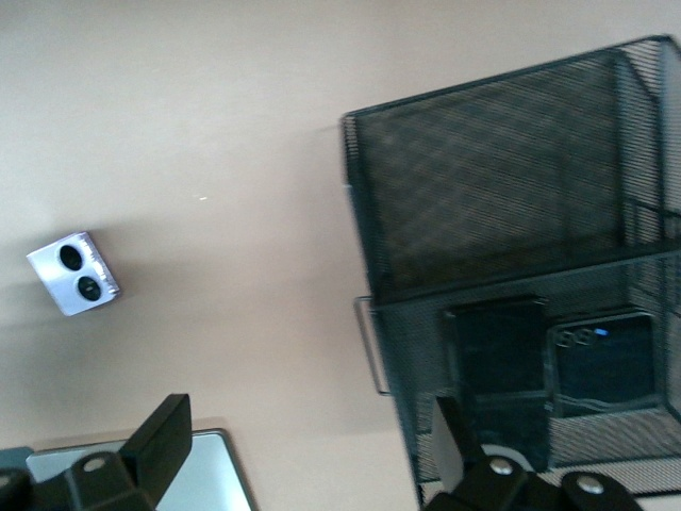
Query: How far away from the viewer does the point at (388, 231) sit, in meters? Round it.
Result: 0.43 meters
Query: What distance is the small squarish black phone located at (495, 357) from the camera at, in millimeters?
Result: 313 millimeters
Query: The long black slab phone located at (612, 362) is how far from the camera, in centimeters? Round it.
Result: 30 centimeters
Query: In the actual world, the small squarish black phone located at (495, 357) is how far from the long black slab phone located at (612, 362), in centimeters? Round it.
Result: 8 centimeters
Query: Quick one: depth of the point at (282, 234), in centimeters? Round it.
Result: 45 centimeters
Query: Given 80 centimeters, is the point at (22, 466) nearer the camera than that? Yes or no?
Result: yes
